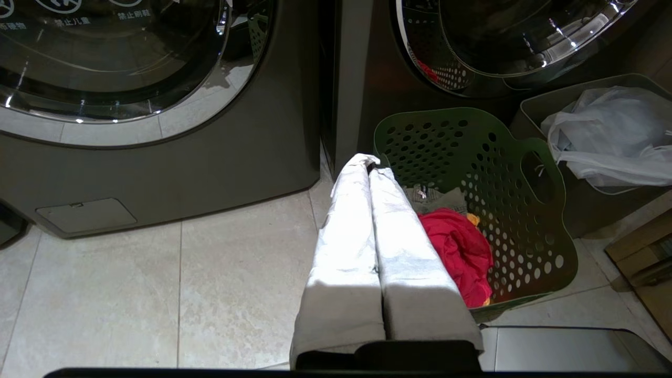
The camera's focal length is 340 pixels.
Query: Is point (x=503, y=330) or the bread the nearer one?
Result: Not in the image.
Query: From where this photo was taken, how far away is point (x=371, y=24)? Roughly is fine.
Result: 549 millimeters.
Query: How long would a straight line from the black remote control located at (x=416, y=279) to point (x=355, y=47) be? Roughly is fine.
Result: Black remote control not visible.
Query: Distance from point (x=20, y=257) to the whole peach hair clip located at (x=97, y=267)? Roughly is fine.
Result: No whole peach hair clip visible.
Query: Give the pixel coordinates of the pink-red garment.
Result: (x=457, y=247)
